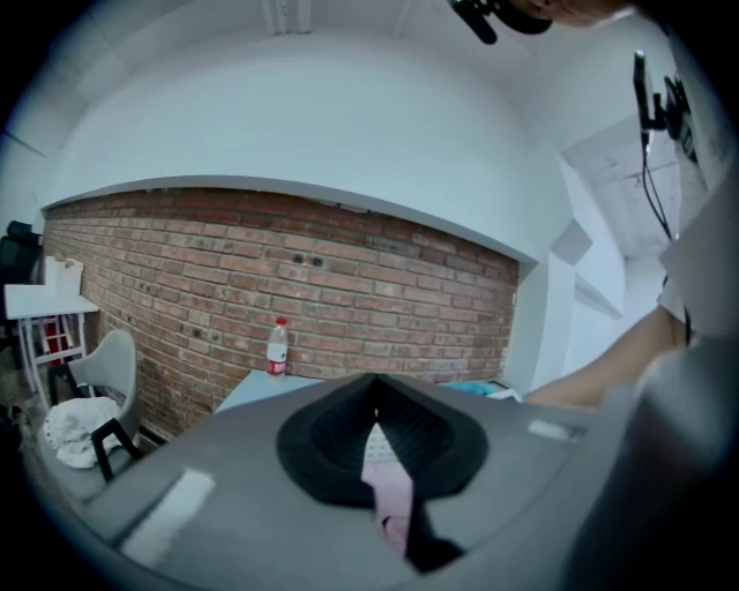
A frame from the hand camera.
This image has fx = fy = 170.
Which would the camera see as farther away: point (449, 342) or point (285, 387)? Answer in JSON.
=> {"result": "point (449, 342)"}
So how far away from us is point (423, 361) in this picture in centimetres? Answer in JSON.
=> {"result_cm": 71.1}
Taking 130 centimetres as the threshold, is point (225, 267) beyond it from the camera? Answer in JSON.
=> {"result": false}
